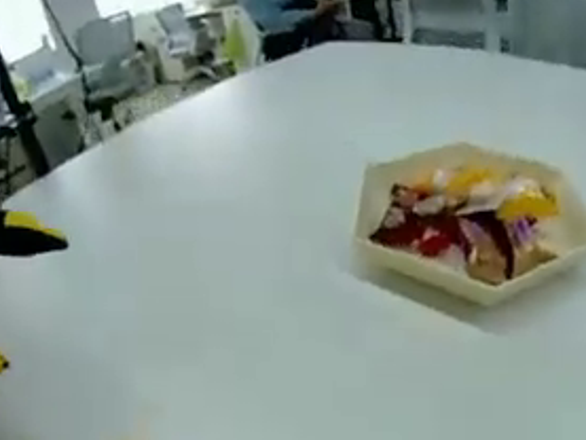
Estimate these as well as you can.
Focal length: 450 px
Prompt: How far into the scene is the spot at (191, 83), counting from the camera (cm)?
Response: 453.5 cm

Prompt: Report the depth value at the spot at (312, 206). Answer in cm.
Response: 44.3 cm

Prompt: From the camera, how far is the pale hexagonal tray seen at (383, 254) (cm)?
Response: 32.0 cm

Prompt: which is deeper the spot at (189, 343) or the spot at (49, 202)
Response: the spot at (49, 202)

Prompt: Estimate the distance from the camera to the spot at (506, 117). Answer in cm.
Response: 57.3 cm

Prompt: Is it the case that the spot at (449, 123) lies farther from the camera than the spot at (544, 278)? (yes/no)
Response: yes

